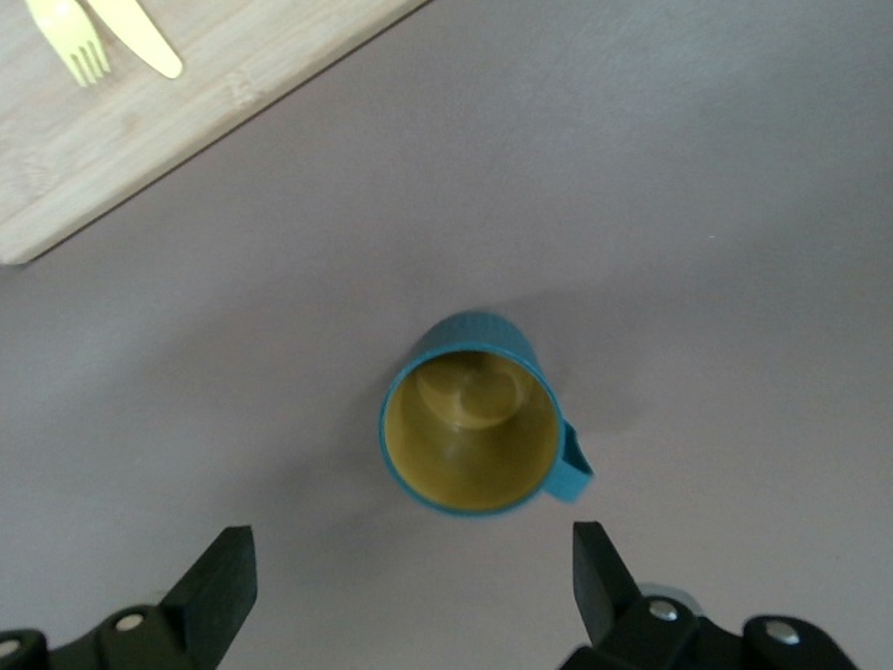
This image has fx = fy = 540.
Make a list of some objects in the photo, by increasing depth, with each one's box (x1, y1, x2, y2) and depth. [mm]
1. yellow fork: [25, 0, 110, 87]; 270 mm
2. wooden cutting board: [0, 0, 427, 264]; 298 mm
3. blue mug: [380, 311, 593, 515]; 330 mm

